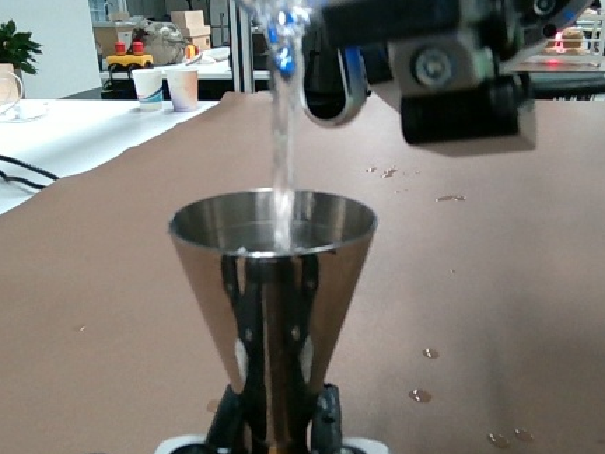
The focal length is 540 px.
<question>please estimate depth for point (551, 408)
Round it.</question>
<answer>It's 28 cm away.</answer>
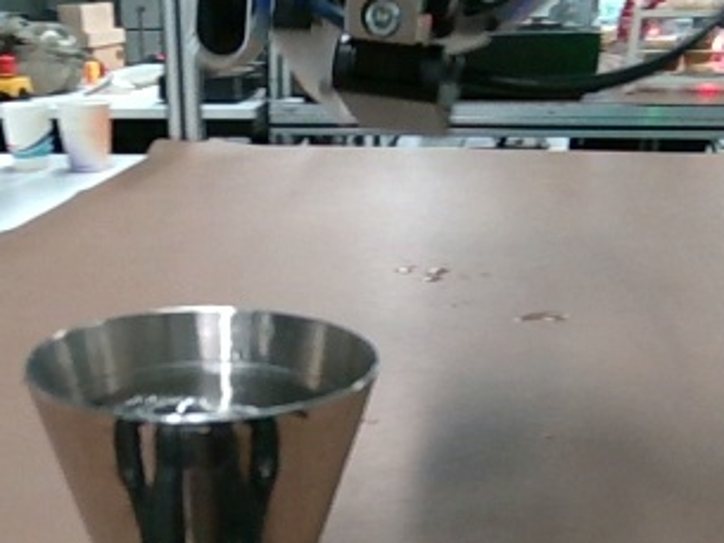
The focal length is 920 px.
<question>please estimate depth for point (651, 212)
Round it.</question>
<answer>It's 93 cm away.</answer>
